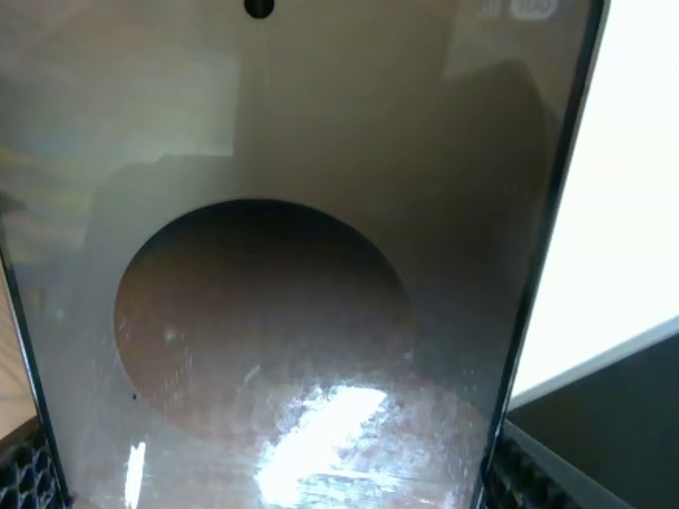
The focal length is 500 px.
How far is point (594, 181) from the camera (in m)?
0.479
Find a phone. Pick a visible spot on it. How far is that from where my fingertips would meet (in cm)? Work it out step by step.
Where the fingertips would meet: pixel (277, 444), depth ≈ 9.5 cm
Phone: pixel (272, 167), depth ≈ 7.1 cm
Ahead = object depth - fingertip depth = 7.1 - 9.5 = -2.4 cm
Right of the fingertips ≈ 0.0 cm
Down from the fingertips ≈ -4.8 cm
Total distance = sqrt(ahead^2 + right^2 + down^2) = sqrt((-2.4)^2 + 0.0^2 + (-4.8)^2) = 5.4 cm
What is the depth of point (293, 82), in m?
0.065
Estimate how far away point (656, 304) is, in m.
0.511
